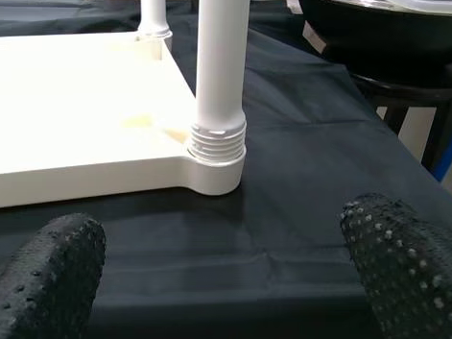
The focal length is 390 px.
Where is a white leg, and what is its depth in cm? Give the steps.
Pixel: (218, 131)
Opposite edges: (198, 59), (244, 61)
Span in pixels = sqrt((244 - 198)^2 + (61 - 59)^2) = 46 px
Real span: about 3.3 cm
Depth = focal length * real span / span in pixels = 390 * 3.3 / 46 = 28.0 cm
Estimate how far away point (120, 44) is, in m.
0.555
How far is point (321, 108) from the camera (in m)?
0.454
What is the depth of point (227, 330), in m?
0.248
